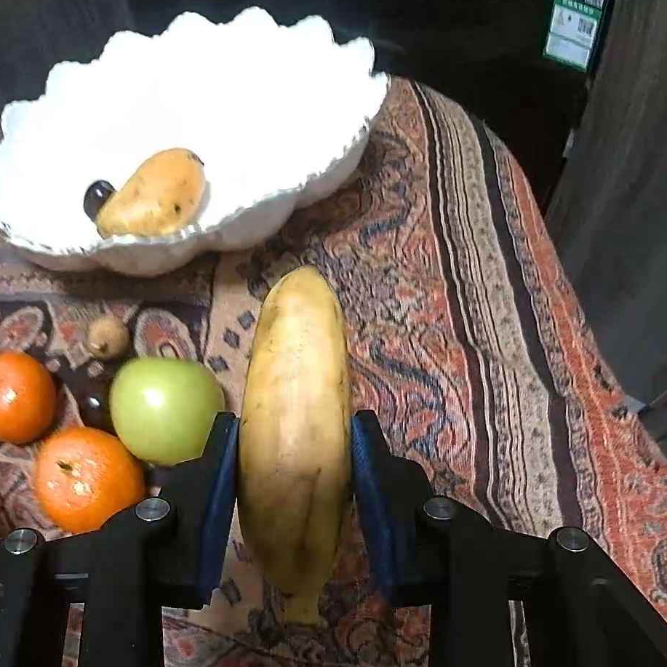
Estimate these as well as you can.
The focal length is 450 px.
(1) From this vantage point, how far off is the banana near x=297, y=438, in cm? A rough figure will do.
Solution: about 10 cm
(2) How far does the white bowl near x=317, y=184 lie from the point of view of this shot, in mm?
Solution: about 218 mm
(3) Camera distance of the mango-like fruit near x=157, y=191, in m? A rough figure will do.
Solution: about 0.24 m
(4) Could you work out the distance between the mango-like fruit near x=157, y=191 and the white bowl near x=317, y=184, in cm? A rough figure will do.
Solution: about 9 cm
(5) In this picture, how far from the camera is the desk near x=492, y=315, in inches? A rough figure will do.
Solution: about 9 in
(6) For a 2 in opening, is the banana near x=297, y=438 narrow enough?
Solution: yes
